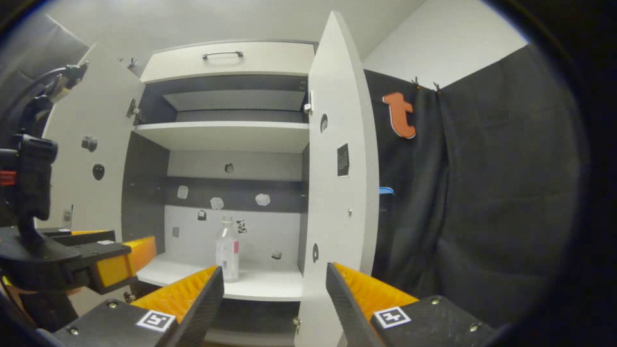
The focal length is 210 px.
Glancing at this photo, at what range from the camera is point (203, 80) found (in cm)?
43.4

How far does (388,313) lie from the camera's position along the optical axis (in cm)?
6.8

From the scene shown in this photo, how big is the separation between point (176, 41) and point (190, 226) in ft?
5.28

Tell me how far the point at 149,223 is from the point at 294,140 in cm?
52.0

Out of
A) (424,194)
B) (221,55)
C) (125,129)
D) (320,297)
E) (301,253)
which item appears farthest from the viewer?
(424,194)

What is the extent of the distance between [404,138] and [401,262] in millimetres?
608

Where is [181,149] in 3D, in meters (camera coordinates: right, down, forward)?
(-0.425, -0.098, 0.596)

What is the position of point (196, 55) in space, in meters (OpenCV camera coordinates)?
(-0.286, -0.379, 0.412)

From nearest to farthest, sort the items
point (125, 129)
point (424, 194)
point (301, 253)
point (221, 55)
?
point (125, 129), point (221, 55), point (301, 253), point (424, 194)

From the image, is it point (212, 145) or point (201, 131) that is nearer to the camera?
point (201, 131)

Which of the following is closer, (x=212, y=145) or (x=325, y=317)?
(x=325, y=317)

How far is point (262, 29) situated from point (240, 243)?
5.400 ft

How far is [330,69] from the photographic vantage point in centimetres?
29.2

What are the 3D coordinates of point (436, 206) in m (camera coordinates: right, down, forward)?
(0.581, 0.154, 0.783)

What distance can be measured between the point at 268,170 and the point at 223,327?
65.1cm

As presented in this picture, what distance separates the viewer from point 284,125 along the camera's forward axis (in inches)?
17.30

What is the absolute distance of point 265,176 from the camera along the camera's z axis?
26.25 inches

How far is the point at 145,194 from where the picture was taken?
44.9 cm

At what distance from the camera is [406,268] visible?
772 millimetres

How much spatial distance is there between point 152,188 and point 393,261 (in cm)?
97.1

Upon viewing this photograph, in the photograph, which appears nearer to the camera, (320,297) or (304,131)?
(320,297)

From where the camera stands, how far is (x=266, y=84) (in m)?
0.50

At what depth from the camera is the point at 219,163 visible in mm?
642
